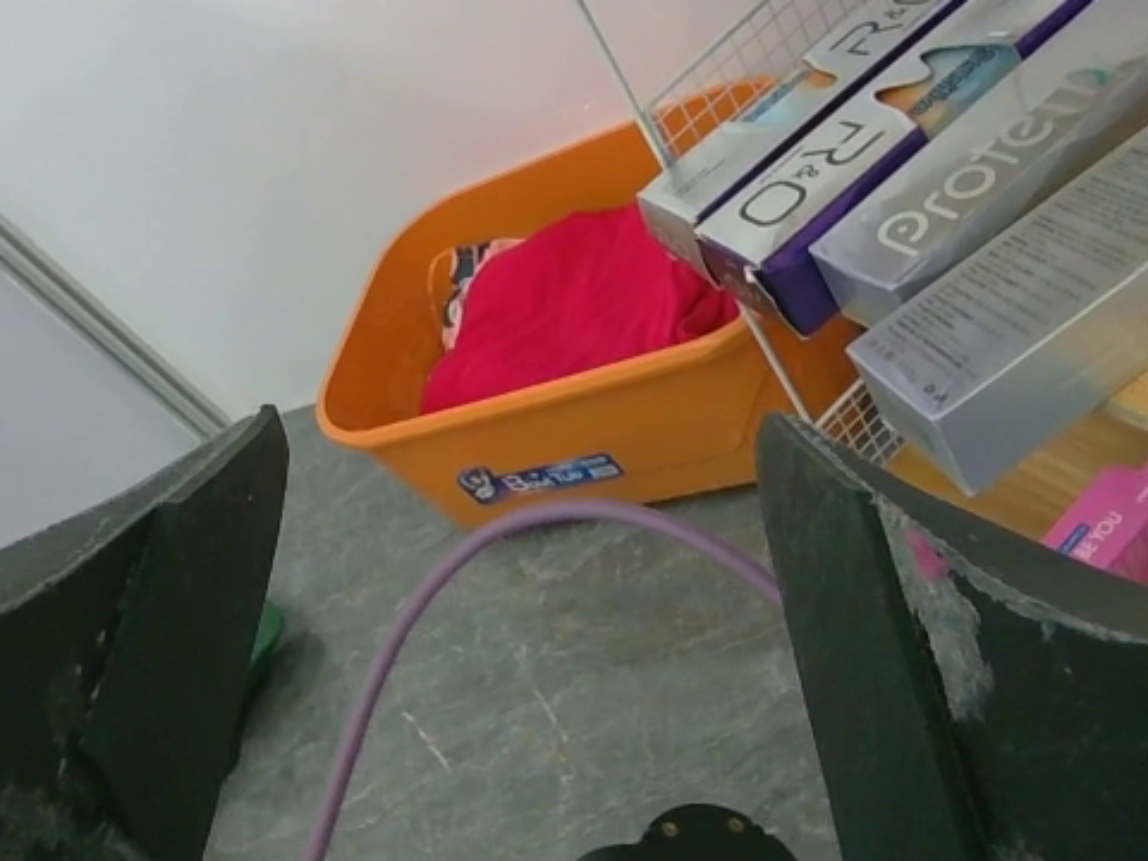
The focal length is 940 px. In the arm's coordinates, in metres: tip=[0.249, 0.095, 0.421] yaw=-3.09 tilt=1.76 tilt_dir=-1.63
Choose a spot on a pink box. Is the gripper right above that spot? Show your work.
Pink box: pixel (1127, 522)
Spot straight below the gripper: (792, 752)
Offset right in the picture: about 0.120 m
Offset up in the picture: about 0.182 m
Picture right, in the arm's axes = (cos(yaw), sin(yaw)) = (cos(-3.09), sin(-3.09)) = (-0.999, -0.052)
Picture up, in the arm's axes = (-sin(yaw), cos(yaw)) = (0.052, -0.999)
Move = offset right * picture right + offset up * picture up = 0.120 * (-0.999, -0.052) + 0.182 * (0.052, -0.999) = (-0.110, -0.188) m
Target = tip + move = (0.249, 0.095) + (-0.110, -0.188) = (0.139, -0.093) m
Length of the move = sqrt((-0.110)^2 + (-0.188)^2) = 0.218 m
Lined up (within 0.02 m)? 0.218 >= 0.02, so no
